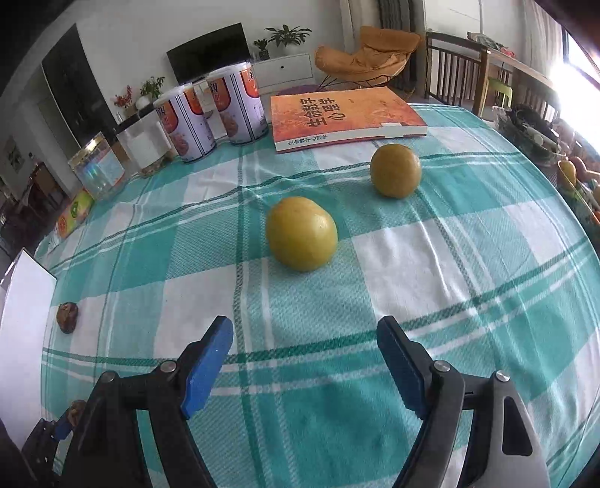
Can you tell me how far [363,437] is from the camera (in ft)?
0.333

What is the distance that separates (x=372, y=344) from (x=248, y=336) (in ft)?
0.270

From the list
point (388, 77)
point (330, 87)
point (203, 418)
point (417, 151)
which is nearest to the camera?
point (203, 418)

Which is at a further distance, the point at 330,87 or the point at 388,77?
the point at 330,87

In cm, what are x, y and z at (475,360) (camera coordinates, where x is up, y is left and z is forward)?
(-6.8, -11.3, 11.0)

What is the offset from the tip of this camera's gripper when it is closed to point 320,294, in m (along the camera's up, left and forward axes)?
(0.012, -0.011, 0.027)

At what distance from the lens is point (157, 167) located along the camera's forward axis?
0.315 metres

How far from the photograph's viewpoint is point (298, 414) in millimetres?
116

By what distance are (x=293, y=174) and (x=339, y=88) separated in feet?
6.501

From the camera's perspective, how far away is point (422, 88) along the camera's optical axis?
1438mm

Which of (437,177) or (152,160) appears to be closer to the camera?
(437,177)

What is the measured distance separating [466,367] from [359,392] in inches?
2.90

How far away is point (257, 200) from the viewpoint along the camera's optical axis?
22.2 cm

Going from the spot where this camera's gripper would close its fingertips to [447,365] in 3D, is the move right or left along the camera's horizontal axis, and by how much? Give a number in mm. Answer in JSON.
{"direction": "right", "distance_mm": 52}

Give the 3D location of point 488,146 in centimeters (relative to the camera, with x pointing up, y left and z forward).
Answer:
(16.8, -27.6, 23.2)

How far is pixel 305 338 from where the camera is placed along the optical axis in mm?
142

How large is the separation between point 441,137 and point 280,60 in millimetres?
2387

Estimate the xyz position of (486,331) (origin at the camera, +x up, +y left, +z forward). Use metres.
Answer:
(-0.051, -0.128, 0.118)

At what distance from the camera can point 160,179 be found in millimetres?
299

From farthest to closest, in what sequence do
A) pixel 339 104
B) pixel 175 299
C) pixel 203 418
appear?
1. pixel 339 104
2. pixel 175 299
3. pixel 203 418

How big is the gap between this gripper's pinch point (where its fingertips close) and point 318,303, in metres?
0.026

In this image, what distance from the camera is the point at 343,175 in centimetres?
22.4

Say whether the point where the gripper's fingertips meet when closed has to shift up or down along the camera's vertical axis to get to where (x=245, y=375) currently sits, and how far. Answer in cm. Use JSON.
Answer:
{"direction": "down", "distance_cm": 4.0}

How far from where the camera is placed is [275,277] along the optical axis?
17.0 centimetres

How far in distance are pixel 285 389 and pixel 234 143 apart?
12.63 inches
